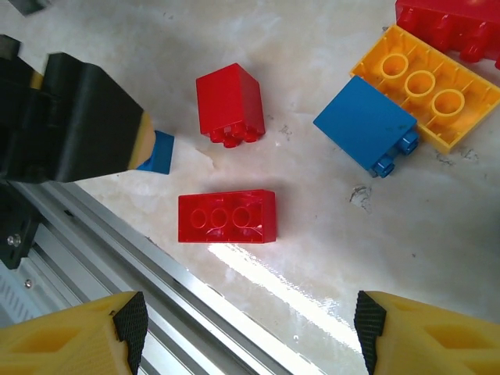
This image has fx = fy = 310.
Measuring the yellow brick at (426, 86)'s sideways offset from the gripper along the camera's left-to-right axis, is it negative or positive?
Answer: positive
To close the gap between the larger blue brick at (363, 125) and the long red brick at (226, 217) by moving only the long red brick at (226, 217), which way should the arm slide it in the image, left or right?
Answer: right
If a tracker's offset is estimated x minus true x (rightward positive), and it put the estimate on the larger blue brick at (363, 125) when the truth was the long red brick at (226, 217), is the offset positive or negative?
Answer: positive
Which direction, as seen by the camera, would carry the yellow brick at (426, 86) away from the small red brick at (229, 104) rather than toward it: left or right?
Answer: right
